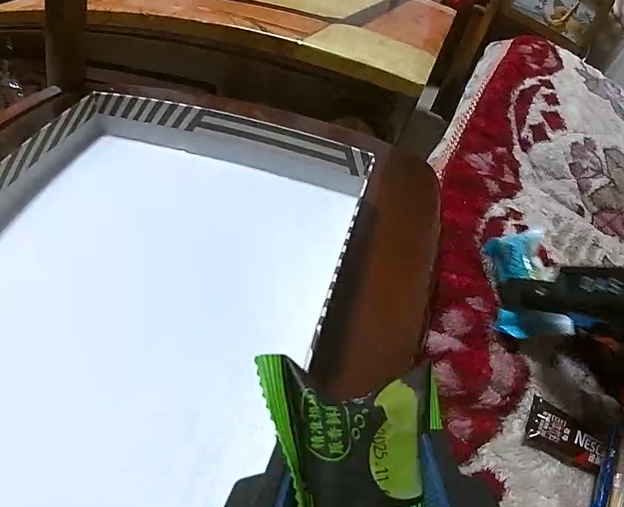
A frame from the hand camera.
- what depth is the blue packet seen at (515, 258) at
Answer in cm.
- About 25.9 centimetres
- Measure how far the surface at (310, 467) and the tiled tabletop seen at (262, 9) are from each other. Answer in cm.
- About 65.5 centimetres
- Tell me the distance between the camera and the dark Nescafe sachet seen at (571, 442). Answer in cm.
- About 18.7 centimetres
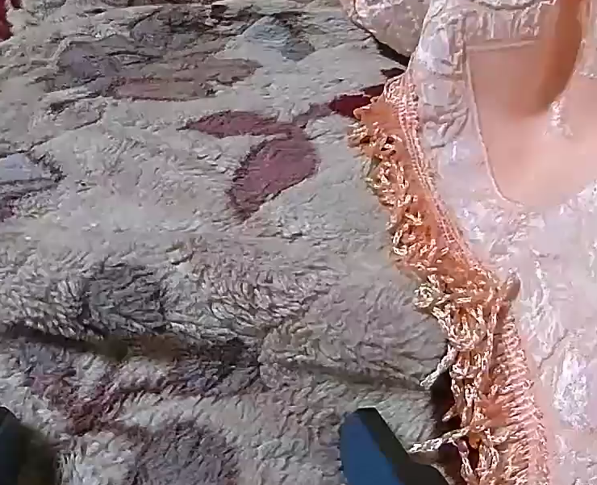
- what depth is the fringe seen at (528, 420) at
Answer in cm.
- About 10.6 centimetres
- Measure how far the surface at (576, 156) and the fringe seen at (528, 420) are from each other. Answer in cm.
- About 12.0 centimetres
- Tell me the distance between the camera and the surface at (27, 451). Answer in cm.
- About 9.7 centimetres
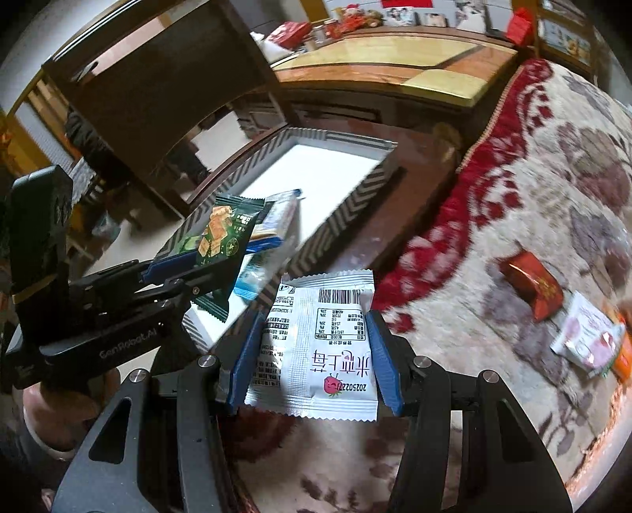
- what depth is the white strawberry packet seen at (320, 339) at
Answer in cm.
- About 10.6 centimetres
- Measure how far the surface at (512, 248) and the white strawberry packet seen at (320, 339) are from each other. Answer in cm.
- About 23.2 centimetres
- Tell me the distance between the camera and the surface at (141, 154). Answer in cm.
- About 34.4 centimetres
